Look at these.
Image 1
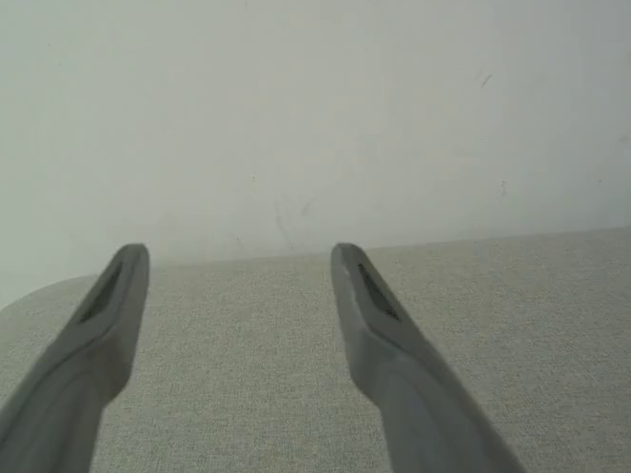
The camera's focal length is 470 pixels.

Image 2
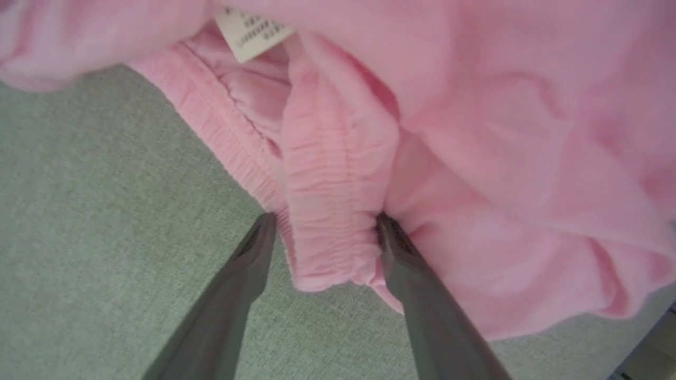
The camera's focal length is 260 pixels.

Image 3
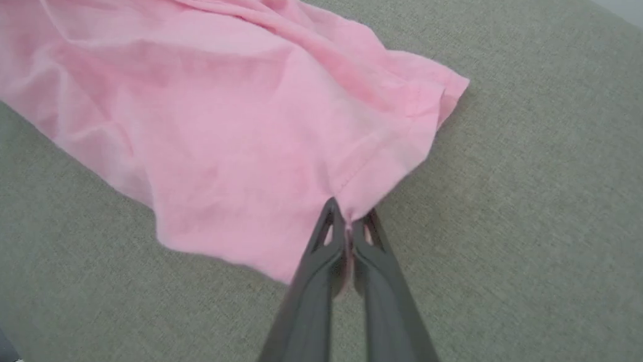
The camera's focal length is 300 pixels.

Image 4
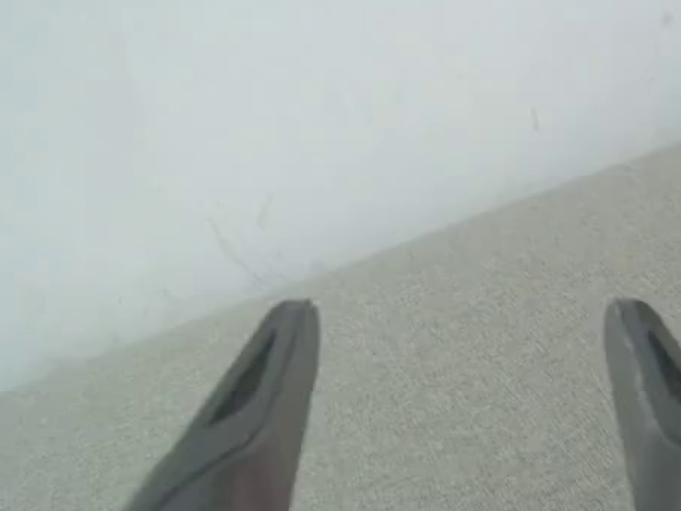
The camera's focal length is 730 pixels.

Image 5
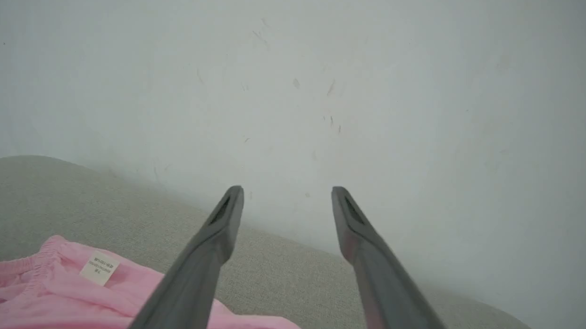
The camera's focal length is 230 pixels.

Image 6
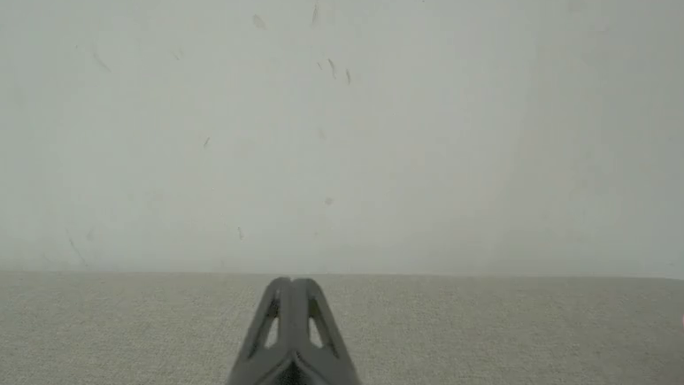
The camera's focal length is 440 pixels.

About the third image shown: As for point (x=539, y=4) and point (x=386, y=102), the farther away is point (x=539, y=4).
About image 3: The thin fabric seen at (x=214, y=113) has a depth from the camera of 0.19 metres.
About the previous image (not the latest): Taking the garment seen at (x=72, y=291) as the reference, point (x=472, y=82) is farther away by 0.15 metres.
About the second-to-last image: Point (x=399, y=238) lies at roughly 0.45 metres from the camera.
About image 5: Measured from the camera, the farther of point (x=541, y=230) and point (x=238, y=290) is point (x=541, y=230).
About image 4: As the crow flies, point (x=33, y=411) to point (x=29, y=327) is 0.16 metres.
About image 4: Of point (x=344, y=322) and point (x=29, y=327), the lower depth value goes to point (x=344, y=322).
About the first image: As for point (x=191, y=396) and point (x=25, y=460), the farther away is point (x=191, y=396).
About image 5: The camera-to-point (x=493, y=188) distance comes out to 0.38 metres.
